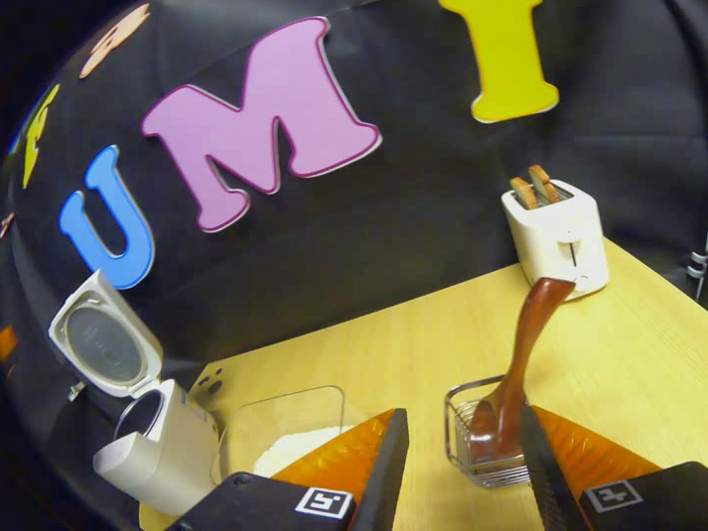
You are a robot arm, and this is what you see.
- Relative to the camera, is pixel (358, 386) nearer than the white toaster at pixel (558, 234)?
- No
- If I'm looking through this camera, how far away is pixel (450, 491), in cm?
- About 24.1 cm from the camera.
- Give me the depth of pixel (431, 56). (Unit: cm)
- 37.6 cm, roughly.
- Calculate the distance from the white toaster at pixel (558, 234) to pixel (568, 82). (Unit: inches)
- 12.9 in
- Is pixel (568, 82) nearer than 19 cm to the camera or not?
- No
